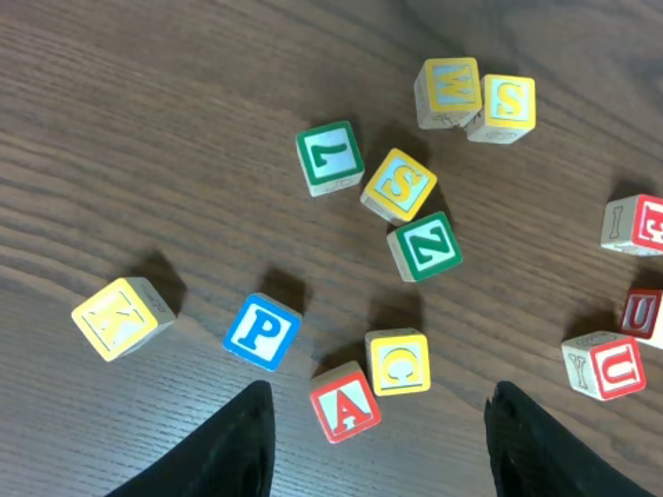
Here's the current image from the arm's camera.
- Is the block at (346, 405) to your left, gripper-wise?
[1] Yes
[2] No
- 1
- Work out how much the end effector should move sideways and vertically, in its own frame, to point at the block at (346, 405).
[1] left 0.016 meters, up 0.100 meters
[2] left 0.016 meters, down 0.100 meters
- 2
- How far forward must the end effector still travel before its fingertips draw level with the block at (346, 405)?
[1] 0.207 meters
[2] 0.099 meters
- 2
